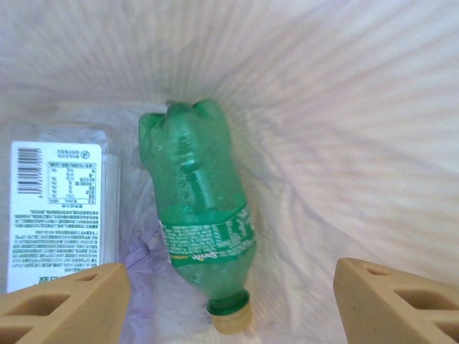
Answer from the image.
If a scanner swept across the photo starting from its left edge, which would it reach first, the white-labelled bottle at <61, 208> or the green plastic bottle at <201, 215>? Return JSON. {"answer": "the white-labelled bottle"}
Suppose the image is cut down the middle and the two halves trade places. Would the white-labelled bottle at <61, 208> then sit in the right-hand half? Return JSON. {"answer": "yes"}
